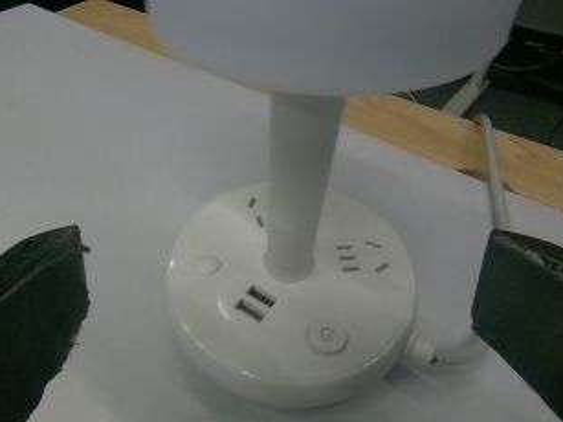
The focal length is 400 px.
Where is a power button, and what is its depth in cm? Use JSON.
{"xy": [325, 334], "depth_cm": 16.2}
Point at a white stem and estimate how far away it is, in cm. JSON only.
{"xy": [305, 114], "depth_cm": 12.0}
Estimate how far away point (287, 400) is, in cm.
15.5
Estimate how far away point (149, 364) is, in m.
0.188
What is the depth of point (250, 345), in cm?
16.1
